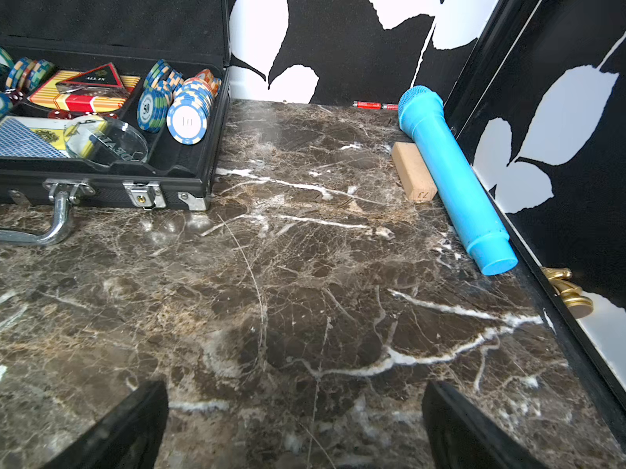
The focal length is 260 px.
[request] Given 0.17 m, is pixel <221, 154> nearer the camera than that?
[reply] nope
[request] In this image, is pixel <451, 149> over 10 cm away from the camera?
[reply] yep
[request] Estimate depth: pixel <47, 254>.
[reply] It's about 18 cm away.
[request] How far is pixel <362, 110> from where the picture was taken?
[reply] Estimated at 38 cm.
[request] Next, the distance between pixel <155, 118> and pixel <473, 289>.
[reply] Approximately 32 cm.
